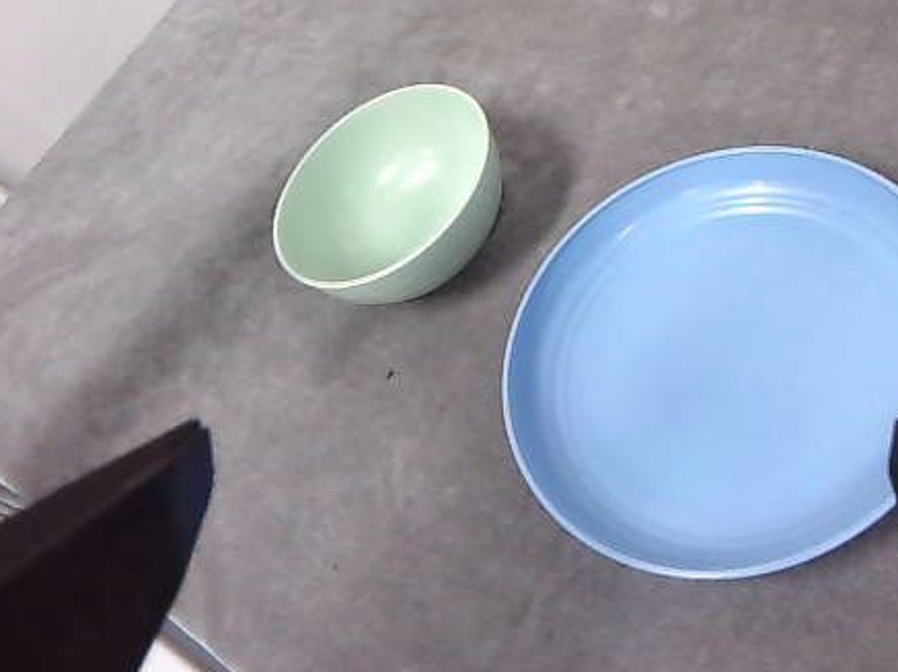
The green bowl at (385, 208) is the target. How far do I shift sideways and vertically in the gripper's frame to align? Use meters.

In the gripper's frame, pointing the fingers straight at the green bowl at (385, 208) calls for a shift of 0.100 m to the left and 0.120 m down.

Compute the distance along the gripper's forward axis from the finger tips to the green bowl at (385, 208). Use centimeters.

42.0 cm more.

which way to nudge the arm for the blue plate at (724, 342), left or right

Pretty sure it's right.

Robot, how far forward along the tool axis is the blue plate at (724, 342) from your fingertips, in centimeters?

Close to 25.5 cm.

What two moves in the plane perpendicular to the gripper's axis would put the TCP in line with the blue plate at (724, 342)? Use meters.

It's 0.076 m to the right and 0.122 m down.

